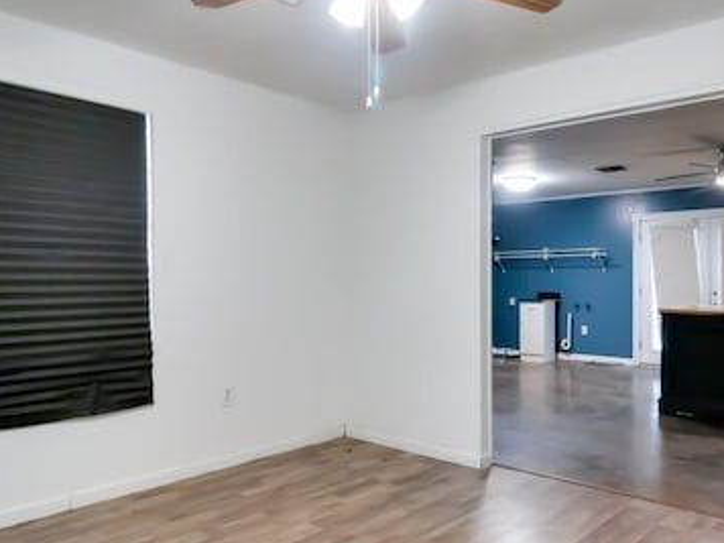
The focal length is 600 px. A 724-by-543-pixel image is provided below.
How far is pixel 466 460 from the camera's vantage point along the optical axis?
3694 mm

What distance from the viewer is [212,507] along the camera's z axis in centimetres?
312

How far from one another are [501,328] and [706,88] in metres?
6.63

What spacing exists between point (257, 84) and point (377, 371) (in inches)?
82.2

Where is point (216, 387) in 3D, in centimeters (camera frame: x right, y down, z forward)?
(-87, 71, 374)

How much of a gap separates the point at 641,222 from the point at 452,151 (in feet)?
16.6

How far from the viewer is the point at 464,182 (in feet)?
12.4

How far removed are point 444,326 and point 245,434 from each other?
1441 millimetres

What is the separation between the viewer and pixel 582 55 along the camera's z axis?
127 inches

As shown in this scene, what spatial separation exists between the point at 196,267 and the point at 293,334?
843 millimetres

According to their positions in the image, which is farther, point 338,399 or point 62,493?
point 338,399

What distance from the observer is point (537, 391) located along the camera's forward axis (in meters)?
6.12

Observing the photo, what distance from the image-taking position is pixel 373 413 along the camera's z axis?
431 centimetres

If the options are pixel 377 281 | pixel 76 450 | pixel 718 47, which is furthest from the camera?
pixel 377 281

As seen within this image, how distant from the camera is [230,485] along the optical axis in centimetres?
345

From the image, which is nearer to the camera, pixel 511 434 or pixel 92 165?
pixel 92 165

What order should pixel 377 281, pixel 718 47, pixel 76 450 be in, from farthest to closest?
pixel 377 281 > pixel 76 450 > pixel 718 47

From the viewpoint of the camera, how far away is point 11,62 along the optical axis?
303 centimetres

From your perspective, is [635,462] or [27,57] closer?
[27,57]

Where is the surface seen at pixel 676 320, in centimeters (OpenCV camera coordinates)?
(271, 42, 493)

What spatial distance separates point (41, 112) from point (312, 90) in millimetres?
1584

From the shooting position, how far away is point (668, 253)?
7575mm

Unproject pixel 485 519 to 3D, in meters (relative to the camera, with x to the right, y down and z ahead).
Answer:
(0.60, 1.20, 2.83)
